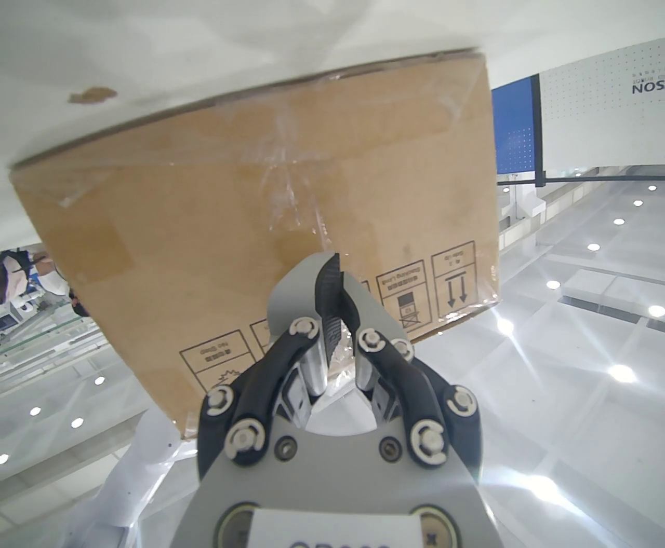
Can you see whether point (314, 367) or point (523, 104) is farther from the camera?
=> Point (523, 104)
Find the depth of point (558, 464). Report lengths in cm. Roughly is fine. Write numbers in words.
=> Three hundred twenty-six centimetres
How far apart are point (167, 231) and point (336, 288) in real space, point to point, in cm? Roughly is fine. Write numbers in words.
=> Eight centimetres
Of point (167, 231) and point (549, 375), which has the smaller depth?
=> Point (167, 231)
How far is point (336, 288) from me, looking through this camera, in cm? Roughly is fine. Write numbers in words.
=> Twelve centimetres
